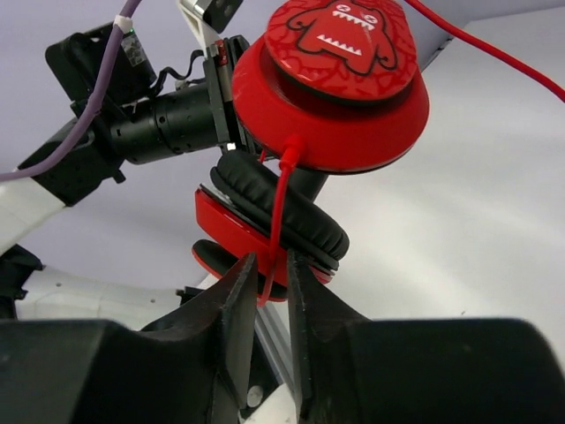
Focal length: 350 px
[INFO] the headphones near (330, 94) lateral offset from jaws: right 21 millimeters
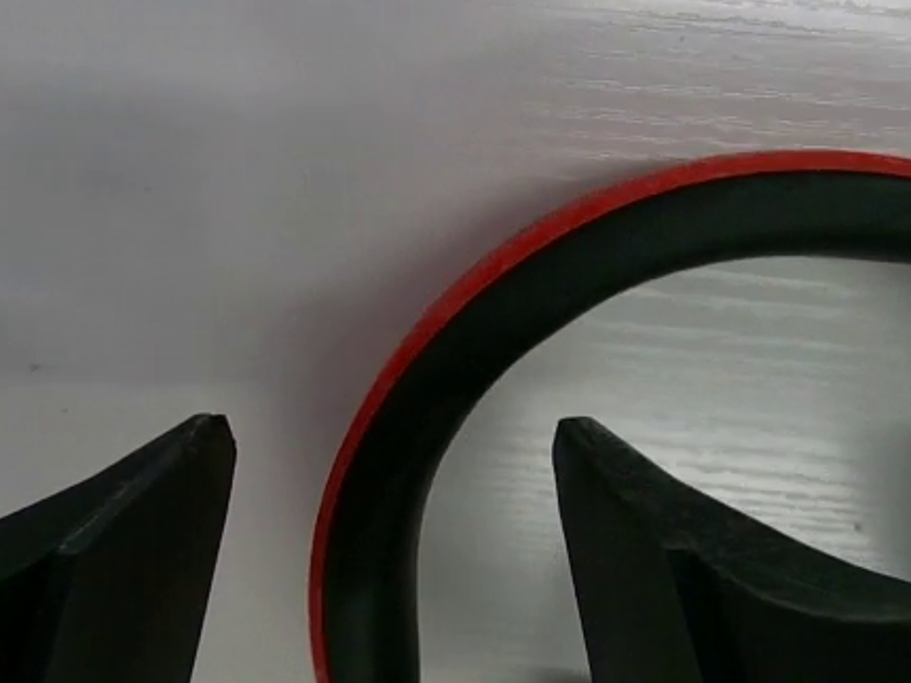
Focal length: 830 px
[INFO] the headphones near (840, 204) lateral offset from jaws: right 70 millimeters
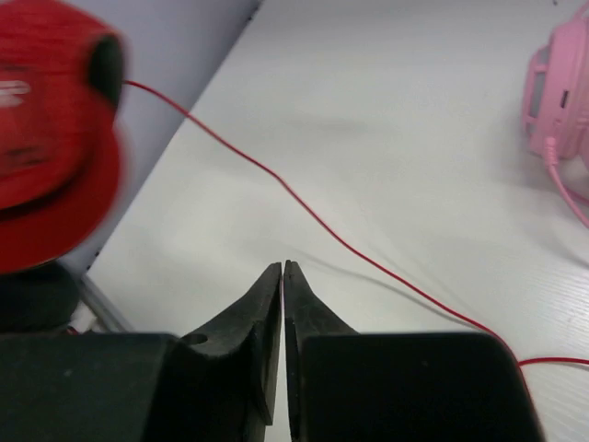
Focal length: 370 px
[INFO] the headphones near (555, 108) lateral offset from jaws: right 191 millimeters
